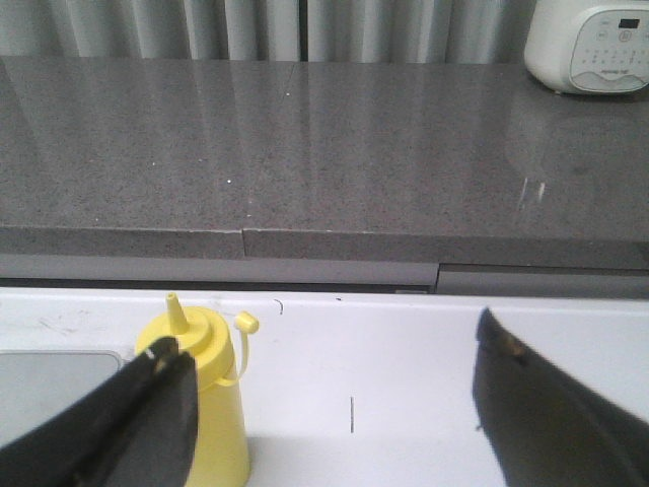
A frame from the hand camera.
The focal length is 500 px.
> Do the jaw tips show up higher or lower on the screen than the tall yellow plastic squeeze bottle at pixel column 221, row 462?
Higher.
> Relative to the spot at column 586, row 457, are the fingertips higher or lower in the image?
Higher.
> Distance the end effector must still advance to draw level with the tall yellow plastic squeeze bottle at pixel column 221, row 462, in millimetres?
185 millimetres.
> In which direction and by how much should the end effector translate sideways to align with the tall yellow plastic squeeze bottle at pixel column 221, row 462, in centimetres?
8 centimetres to the left.
